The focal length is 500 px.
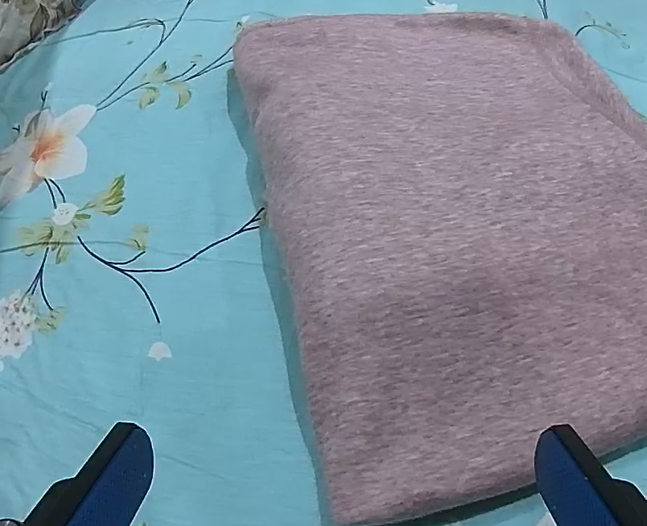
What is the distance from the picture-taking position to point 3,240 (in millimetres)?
296

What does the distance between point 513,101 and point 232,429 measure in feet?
0.788

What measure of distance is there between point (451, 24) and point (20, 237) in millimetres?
337

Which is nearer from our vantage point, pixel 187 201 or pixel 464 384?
pixel 464 384

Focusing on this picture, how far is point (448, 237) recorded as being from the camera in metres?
0.225

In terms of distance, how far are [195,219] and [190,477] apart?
0.151 meters

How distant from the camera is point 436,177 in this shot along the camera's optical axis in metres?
0.243

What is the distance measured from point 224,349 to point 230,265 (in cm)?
5.1

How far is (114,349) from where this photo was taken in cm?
25.0

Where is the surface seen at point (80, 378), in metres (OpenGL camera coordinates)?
(-0.132, -0.060, -0.241)

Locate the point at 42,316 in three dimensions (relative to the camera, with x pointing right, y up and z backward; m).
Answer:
(-0.168, -0.030, -0.263)

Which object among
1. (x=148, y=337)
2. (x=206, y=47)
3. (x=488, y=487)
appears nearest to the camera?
(x=488, y=487)

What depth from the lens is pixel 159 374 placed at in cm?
24.2

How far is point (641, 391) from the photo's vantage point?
19.4 centimetres

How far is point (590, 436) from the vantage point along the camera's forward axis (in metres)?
0.185

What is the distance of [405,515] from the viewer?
0.177 metres

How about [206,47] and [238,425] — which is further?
[206,47]
